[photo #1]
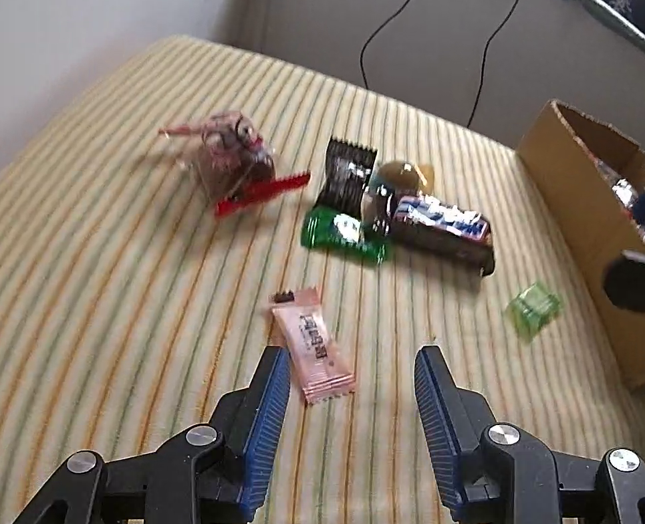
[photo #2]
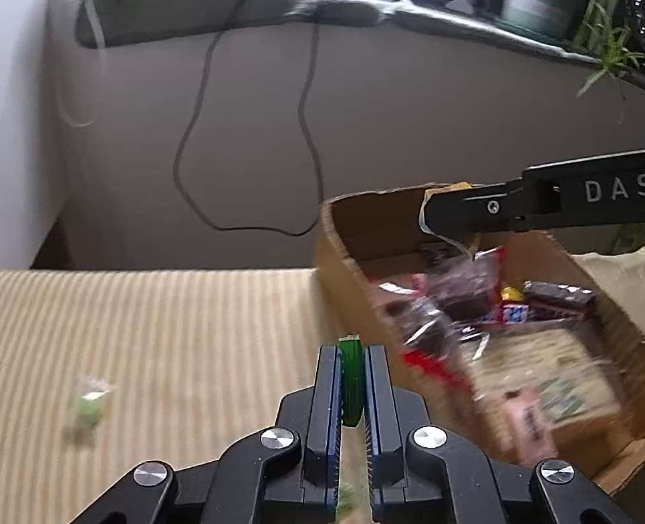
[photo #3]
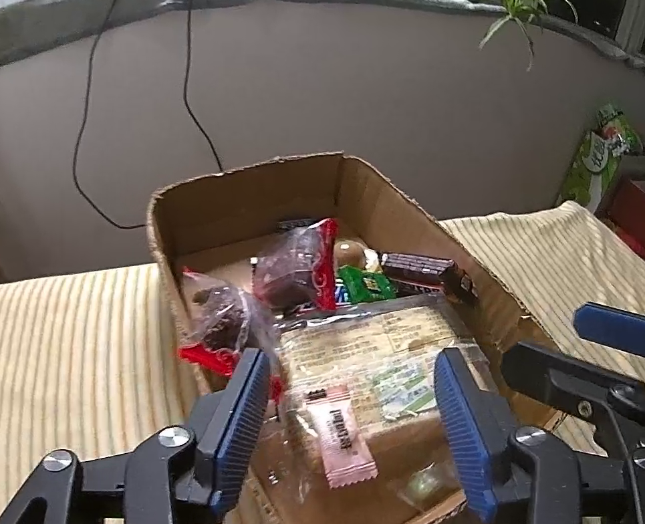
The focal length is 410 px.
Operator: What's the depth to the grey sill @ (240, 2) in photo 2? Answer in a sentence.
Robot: The range from the camera to the grey sill @ (240, 2) in photo 2 is 17.5 inches.
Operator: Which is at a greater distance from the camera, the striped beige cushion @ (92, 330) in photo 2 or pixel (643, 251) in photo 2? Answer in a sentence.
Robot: Comparing the striped beige cushion @ (92, 330) in photo 2 with pixel (643, 251) in photo 2, the object at greater depth is pixel (643, 251) in photo 2.
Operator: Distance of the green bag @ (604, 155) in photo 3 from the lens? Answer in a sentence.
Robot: The distance from the camera to the green bag @ (604, 155) in photo 3 is 27.7 inches.
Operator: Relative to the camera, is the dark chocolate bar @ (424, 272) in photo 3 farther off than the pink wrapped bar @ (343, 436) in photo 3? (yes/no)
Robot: yes
